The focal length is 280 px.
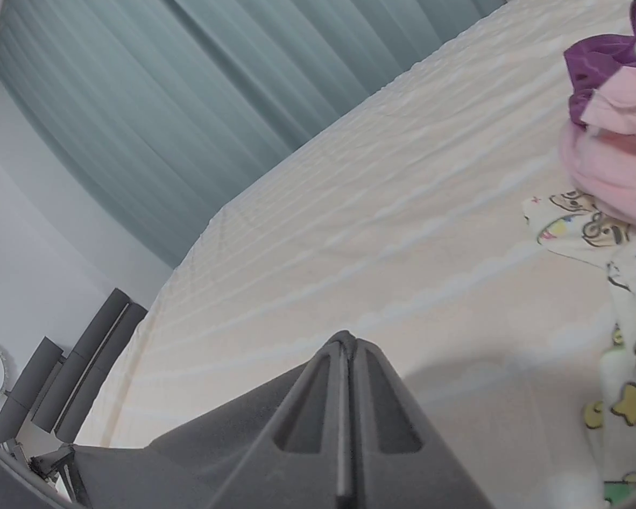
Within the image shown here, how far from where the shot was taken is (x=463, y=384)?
0.522 ft

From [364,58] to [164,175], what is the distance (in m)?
1.45

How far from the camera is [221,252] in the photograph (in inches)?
30.90

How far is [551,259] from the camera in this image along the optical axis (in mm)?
157

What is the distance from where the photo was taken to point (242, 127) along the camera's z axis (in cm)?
136.1

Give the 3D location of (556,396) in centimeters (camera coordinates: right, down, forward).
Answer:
(12.3, 8.3, 11.4)

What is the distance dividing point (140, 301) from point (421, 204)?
2486 millimetres

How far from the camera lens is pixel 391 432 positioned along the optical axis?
0.06 meters

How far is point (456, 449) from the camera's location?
0.14 meters

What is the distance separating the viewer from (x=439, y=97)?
0.45 metres

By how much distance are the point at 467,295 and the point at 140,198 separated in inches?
88.47

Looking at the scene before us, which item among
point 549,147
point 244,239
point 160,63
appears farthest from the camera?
point 160,63

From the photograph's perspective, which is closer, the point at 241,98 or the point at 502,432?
the point at 502,432

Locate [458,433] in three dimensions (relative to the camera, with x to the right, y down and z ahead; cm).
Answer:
(7.9, 10.9, 14.3)

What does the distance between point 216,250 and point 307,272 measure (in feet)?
1.84

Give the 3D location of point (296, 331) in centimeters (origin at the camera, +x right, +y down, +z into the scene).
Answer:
(-2.4, 8.7, 31.7)

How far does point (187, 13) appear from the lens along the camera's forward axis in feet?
3.20

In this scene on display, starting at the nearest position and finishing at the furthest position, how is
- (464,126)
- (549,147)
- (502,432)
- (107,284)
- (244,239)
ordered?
1. (502,432)
2. (549,147)
3. (464,126)
4. (244,239)
5. (107,284)

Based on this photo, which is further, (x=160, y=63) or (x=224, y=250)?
(x=160, y=63)

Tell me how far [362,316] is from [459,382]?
114mm

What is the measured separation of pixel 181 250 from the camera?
220.6 centimetres

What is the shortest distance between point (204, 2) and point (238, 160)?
0.85 metres

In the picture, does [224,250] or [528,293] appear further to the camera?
[224,250]
